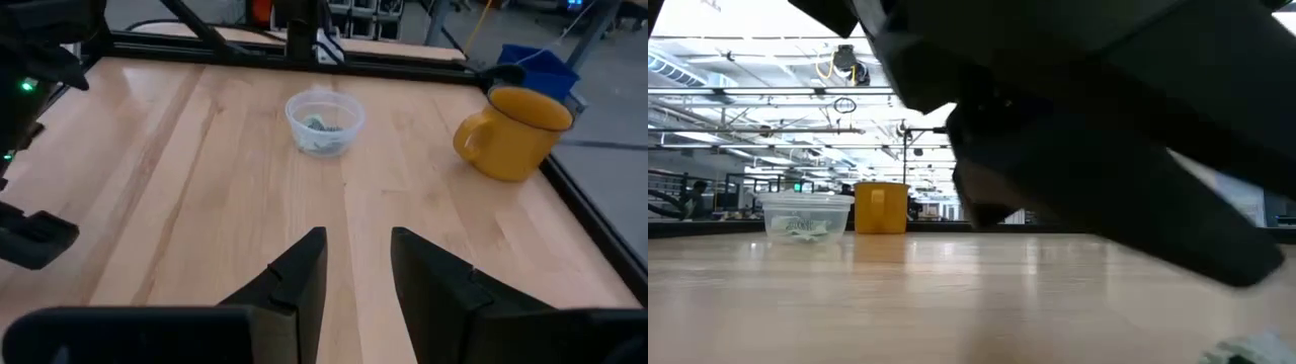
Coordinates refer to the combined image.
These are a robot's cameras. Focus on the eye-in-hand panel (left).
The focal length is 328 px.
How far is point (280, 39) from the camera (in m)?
0.692
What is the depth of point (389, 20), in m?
2.075
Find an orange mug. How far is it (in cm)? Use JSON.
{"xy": [512, 131], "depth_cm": 40.1}
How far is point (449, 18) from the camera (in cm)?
349.7
